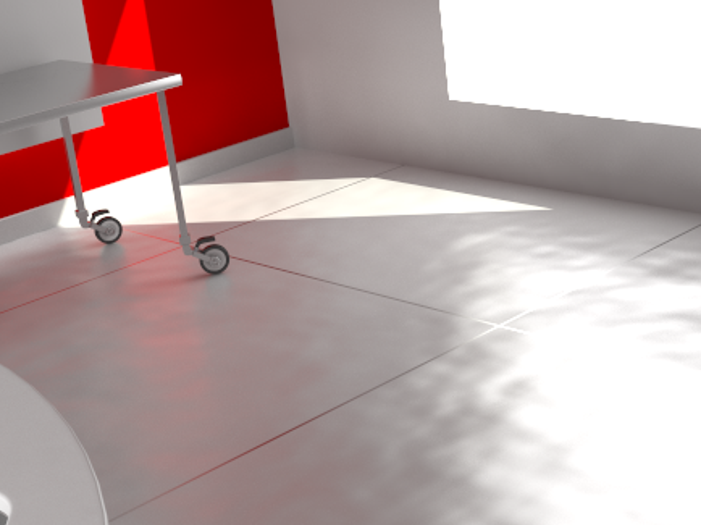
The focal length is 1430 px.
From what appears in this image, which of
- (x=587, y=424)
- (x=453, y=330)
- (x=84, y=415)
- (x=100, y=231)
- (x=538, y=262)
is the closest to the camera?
(x=587, y=424)

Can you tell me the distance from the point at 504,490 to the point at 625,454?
1.00ft

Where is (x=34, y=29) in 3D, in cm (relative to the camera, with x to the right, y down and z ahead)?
(-110, -81, 506)

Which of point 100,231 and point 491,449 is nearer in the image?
point 491,449

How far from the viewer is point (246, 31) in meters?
6.06

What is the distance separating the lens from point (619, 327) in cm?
395

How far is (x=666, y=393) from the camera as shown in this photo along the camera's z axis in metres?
3.51

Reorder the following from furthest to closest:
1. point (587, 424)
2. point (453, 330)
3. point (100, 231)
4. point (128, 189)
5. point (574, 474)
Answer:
point (128, 189)
point (100, 231)
point (453, 330)
point (587, 424)
point (574, 474)

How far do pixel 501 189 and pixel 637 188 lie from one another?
57cm

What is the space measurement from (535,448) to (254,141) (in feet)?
10.2

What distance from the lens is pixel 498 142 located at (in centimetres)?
539

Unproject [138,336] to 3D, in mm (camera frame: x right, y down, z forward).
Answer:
(-635, 222, 4339)

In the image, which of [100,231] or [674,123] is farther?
[100,231]

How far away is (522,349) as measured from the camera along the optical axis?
388cm

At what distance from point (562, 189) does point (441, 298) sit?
1.09 m

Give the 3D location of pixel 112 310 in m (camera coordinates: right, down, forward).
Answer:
(-0.75, 0.15, 4.58)

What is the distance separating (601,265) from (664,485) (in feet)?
4.69

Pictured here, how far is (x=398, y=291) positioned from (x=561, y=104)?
3.99 feet

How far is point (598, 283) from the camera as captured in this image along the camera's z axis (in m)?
4.29

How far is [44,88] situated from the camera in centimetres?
461

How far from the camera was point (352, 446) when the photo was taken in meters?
3.46

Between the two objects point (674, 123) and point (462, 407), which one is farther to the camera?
point (674, 123)

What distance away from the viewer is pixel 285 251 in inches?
195
